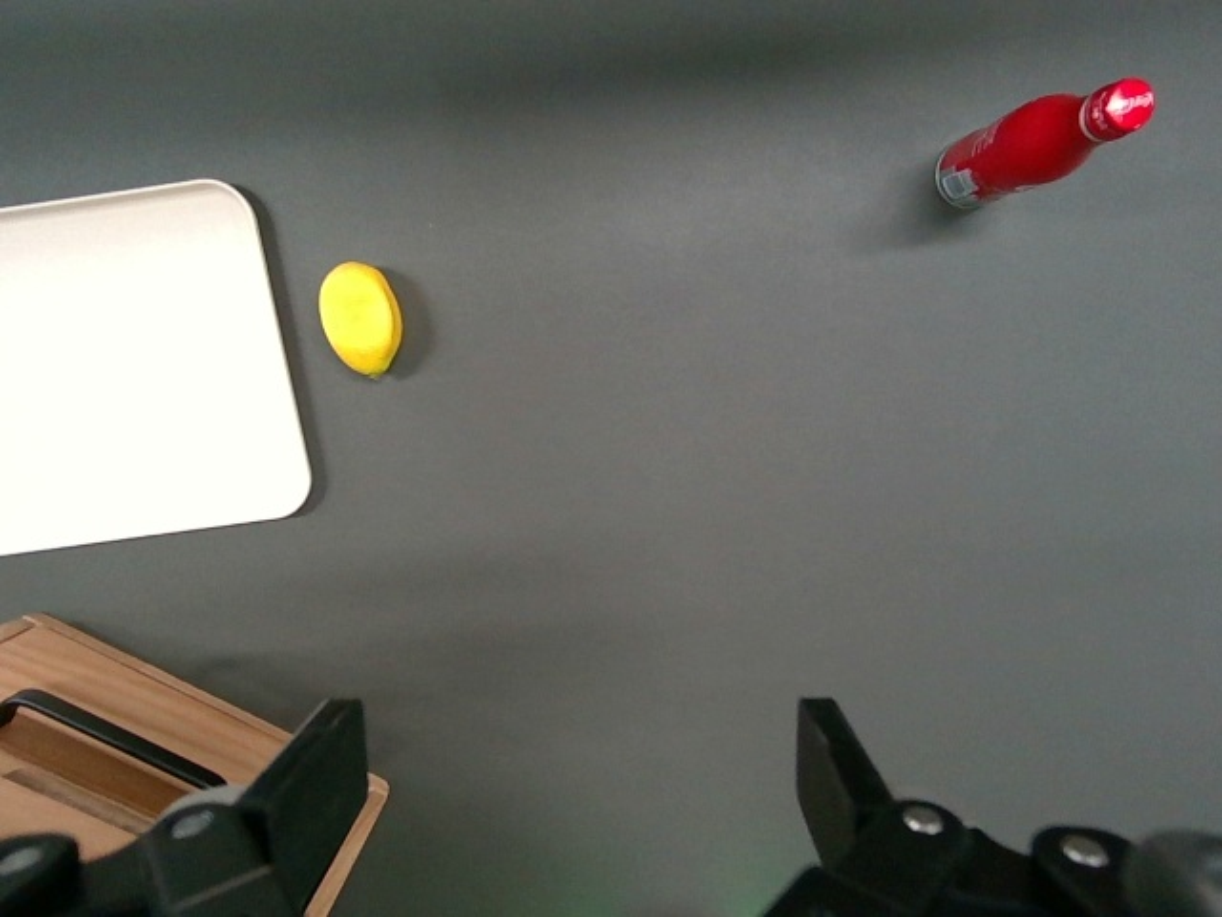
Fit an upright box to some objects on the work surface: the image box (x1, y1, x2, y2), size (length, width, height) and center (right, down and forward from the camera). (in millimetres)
red bottle: [936, 78, 1155, 208]; [45, 41, 190]; [263, -199, 475] mm

